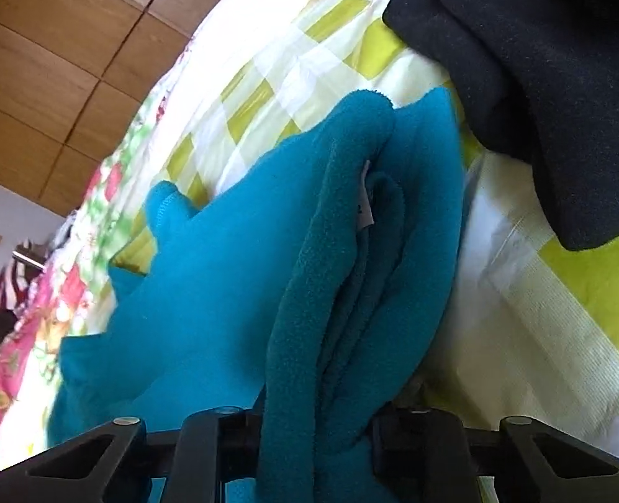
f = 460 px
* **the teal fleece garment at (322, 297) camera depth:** 4.5 inches
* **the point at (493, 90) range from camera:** 5.3 inches
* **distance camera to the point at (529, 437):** 3.0 inches
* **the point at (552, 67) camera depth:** 4.1 inches
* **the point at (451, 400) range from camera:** 5.1 inches
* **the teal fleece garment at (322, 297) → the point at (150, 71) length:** 89.1 inches
